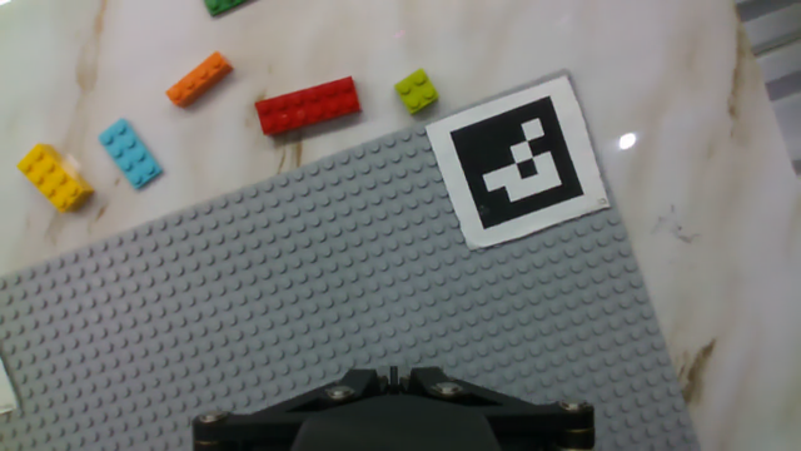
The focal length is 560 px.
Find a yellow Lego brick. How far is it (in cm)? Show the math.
Position in the image: (51, 174)
Edges: (42, 192), (68, 165)
Size in pixels = √((68 − 42)² + (192 − 165)²) = 37 px
Physical size ≈ 1.8 cm
Distance = focal length × physical size / size in pixels = 560 × 1.8 / 37 = 27.2 cm
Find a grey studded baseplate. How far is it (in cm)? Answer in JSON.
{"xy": [309, 277], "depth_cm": 27.9}
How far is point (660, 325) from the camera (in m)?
0.274
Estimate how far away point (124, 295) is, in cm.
28.3
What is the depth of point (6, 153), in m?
0.282
